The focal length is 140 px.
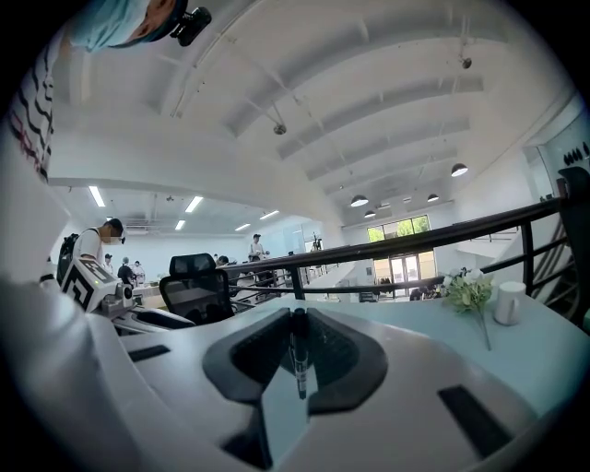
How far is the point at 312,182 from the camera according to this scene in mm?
5147

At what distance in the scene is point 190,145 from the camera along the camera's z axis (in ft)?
5.72

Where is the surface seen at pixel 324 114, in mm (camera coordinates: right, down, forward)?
(660, -2887, 2573)

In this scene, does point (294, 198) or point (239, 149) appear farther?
point (294, 198)

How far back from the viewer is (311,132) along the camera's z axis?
3005 mm

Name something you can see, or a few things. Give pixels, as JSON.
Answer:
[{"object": "pen", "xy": [298, 355]}]

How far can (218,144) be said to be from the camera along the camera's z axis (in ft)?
7.26

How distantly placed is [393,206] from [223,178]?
21.913ft

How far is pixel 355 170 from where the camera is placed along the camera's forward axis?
4.51 metres

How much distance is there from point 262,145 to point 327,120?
1.74 m

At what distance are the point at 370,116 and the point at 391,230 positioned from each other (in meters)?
5.02

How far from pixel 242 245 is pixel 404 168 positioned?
724.0cm

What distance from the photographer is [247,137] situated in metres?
2.67

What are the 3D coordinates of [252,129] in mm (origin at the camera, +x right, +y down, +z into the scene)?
(-962, -2364, 2482)

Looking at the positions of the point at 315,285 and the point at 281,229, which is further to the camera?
the point at 281,229

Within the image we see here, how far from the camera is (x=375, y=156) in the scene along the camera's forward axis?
3.83 meters

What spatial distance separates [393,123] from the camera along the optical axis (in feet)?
8.74

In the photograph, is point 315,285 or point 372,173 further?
point 372,173
